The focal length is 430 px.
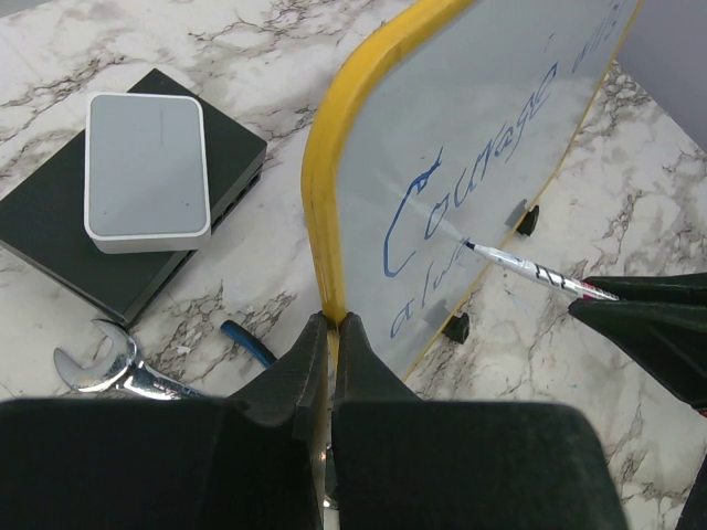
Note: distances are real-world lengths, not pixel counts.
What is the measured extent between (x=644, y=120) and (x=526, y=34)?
20.75 inches

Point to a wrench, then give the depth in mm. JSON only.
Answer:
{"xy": [112, 369], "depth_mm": 286}

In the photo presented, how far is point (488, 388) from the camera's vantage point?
0.37 metres

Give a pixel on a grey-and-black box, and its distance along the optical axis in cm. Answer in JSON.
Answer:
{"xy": [144, 178], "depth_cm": 26.6}

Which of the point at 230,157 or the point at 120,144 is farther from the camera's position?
the point at 230,157

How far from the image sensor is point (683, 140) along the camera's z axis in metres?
0.56

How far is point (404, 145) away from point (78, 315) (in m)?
0.28

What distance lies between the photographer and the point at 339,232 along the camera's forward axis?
112mm

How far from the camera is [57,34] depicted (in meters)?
0.35

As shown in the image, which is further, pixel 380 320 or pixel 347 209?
pixel 380 320

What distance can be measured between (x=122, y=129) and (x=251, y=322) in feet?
0.51

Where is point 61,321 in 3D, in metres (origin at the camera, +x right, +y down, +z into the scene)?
(-0.200, 0.035, 0.289)

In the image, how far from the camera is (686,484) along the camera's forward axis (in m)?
0.40

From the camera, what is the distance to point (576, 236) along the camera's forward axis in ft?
1.49

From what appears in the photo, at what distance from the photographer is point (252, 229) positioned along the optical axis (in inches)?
13.77

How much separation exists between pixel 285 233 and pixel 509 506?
338mm

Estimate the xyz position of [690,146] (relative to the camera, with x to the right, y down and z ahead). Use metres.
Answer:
(0.441, -0.164, 0.566)

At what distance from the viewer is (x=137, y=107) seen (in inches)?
11.03

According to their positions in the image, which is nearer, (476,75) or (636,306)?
(476,75)
